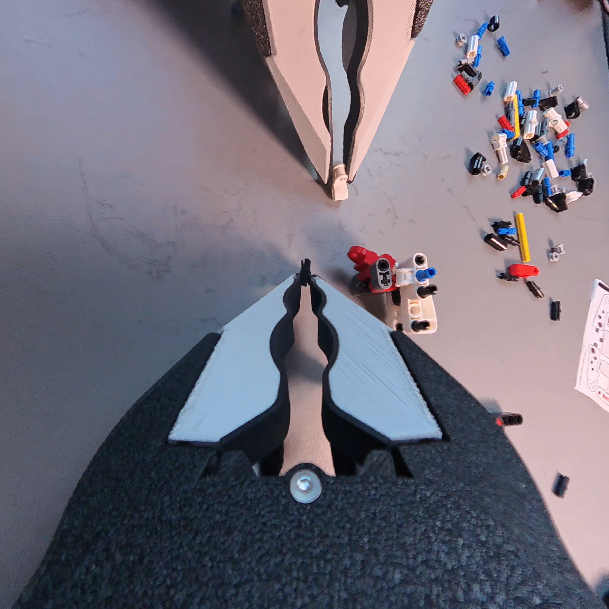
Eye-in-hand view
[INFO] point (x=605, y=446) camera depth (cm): 22.6
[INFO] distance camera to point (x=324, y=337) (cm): 10.6
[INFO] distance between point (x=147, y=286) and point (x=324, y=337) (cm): 8.7
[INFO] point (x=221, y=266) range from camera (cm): 14.2
